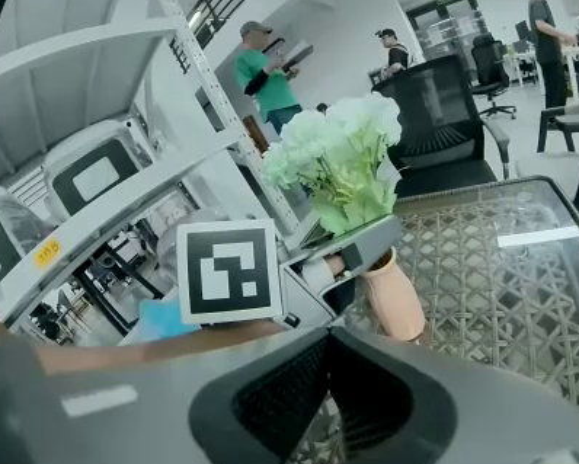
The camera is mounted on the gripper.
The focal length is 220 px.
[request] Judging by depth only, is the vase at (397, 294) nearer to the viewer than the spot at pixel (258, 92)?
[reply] yes
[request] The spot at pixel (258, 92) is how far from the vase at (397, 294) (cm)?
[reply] around 193.9 centimetres
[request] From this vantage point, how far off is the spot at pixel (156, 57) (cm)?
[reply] around 86.8 centimetres
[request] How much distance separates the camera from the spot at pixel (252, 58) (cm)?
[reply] around 154.3 centimetres
